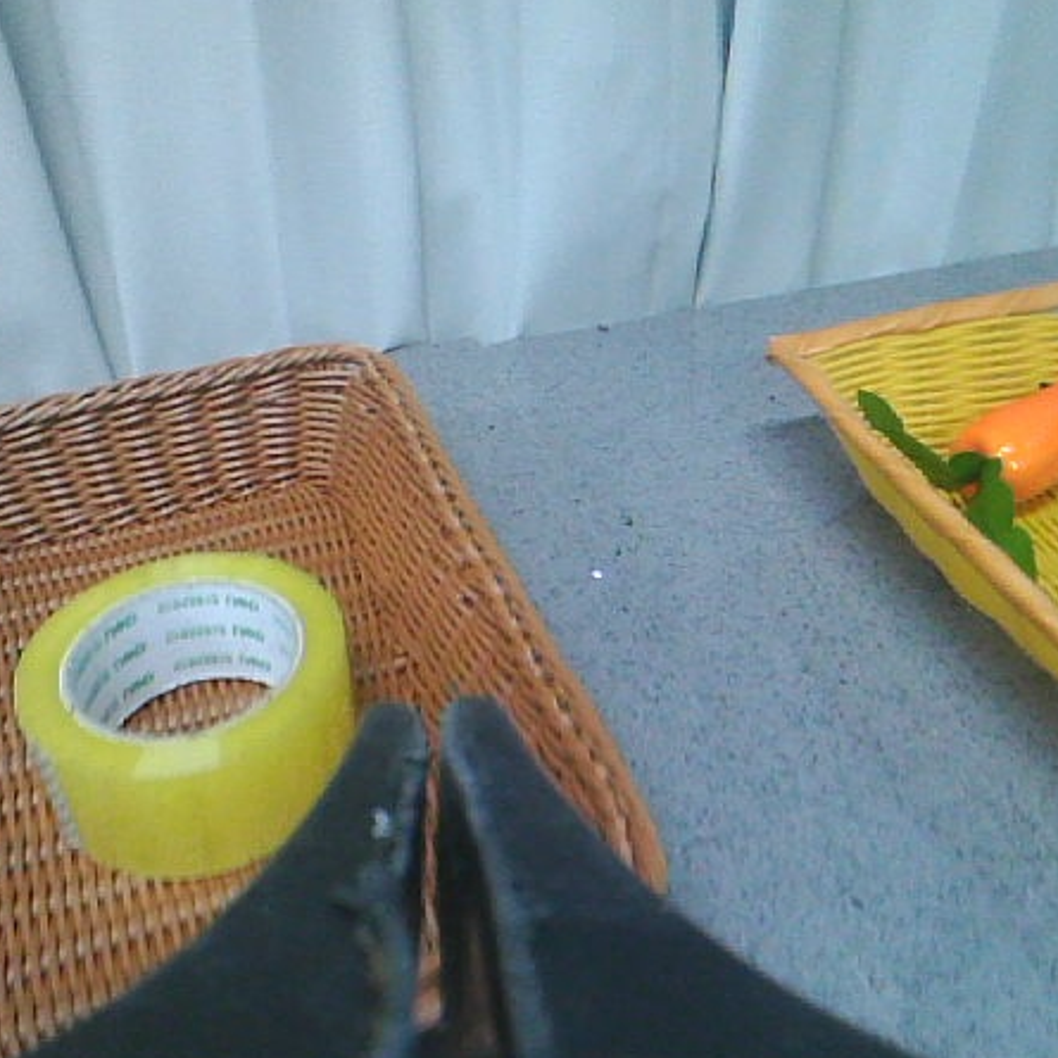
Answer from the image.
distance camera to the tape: 35.6 centimeters.
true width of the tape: 10.1 centimeters.
